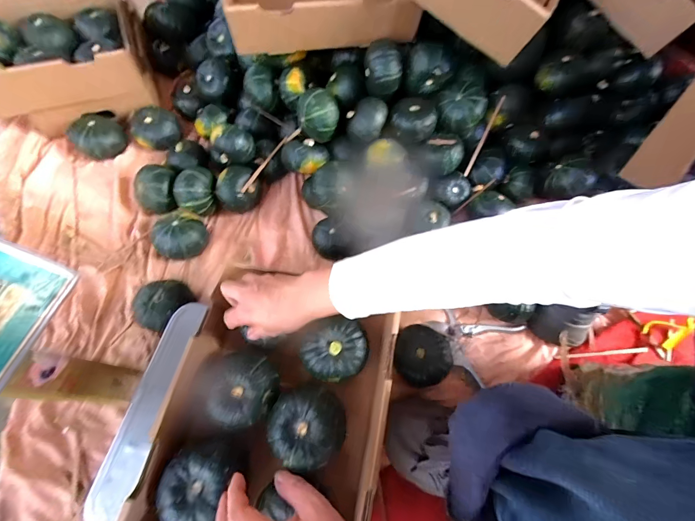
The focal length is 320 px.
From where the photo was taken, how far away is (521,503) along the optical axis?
0.704 ft

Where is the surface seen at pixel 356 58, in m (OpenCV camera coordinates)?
(0.018, -0.416, 0.649)

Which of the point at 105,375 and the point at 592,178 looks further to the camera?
the point at 592,178

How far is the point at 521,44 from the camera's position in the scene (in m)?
0.489

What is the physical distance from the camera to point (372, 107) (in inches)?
23.01

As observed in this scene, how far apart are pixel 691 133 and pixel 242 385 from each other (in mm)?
757

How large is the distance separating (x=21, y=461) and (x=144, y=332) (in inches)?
8.73

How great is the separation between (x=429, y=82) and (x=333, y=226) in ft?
1.058

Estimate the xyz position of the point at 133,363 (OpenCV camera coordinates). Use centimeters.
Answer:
(-37.2, 17.9, 54.8)

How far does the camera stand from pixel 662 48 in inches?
24.11

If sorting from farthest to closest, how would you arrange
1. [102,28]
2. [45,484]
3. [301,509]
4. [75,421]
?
1. [102,28]
2. [75,421]
3. [45,484]
4. [301,509]

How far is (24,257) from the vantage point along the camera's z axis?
1.039ft

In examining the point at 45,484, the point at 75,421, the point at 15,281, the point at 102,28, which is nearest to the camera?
the point at 15,281

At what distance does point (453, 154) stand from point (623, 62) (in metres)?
0.415

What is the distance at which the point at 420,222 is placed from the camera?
617 millimetres

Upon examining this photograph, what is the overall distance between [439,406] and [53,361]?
0.558m

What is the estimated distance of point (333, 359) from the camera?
1.370ft

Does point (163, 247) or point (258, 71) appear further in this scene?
point (258, 71)

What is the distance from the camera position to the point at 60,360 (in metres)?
0.418

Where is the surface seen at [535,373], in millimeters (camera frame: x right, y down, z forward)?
(334, 200, 561)

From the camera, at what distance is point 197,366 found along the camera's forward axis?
1.451 feet

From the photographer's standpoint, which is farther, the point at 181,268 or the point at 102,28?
the point at 102,28

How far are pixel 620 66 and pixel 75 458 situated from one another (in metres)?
1.218
